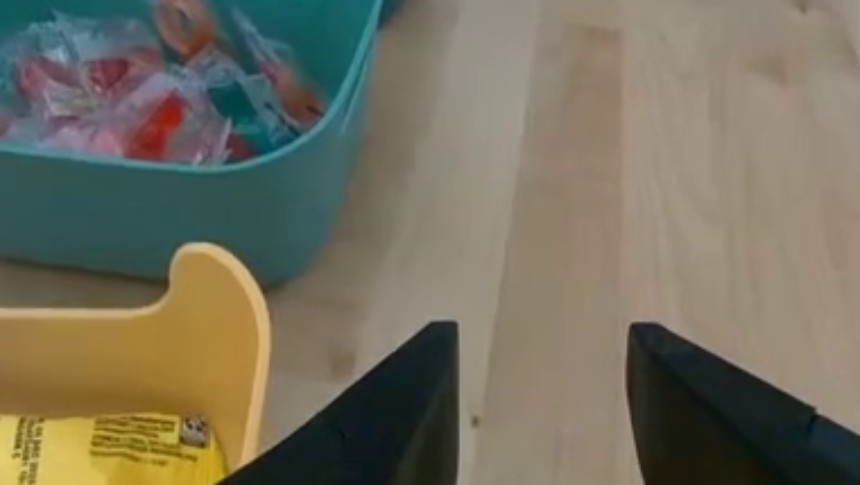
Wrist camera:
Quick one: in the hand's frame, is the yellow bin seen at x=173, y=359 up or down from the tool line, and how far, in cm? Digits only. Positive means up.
-5.2
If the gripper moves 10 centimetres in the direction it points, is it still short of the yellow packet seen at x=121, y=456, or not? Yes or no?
no
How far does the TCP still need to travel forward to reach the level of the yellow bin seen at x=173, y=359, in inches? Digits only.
3.4
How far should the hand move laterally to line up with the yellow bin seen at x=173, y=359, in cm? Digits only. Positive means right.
-10.2
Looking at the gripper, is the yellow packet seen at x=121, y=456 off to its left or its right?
left
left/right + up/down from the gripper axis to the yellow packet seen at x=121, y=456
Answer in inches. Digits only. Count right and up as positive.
[-4.5, -3.0]
